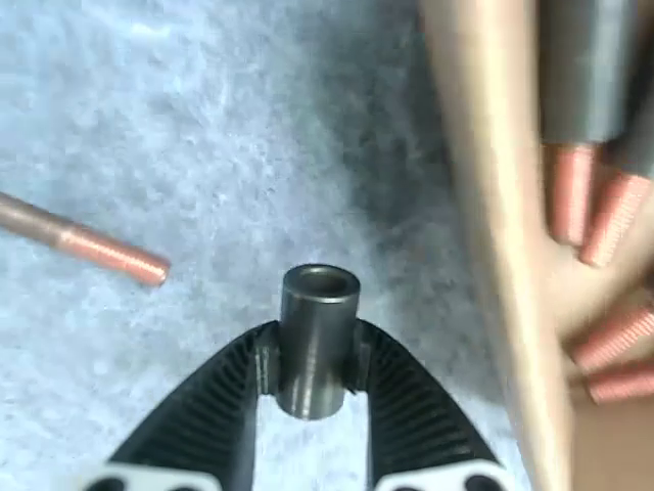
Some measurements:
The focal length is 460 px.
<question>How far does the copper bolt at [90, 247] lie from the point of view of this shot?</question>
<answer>132 millimetres</answer>
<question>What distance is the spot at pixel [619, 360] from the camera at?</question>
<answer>149 millimetres</answer>
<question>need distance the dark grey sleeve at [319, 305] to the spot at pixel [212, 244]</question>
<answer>53 millimetres</answer>
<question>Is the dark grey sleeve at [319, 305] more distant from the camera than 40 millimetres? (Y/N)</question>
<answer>Y</answer>
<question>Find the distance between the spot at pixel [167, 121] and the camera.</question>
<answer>121 millimetres</answer>
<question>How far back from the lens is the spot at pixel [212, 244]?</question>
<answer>138 millimetres</answer>
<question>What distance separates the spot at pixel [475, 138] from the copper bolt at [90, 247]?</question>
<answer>112 millimetres</answer>
